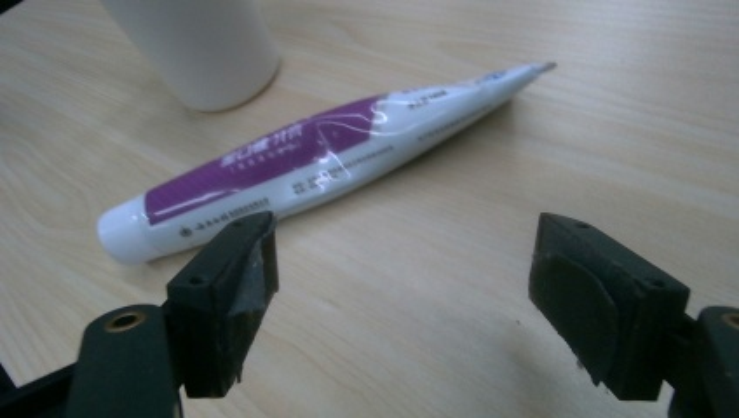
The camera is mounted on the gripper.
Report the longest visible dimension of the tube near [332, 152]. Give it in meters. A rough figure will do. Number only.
0.19
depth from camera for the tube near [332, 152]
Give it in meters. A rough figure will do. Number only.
0.16
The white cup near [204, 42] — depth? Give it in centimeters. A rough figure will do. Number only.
20
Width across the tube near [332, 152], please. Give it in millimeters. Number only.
35
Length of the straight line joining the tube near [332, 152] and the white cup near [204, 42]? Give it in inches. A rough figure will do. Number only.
4
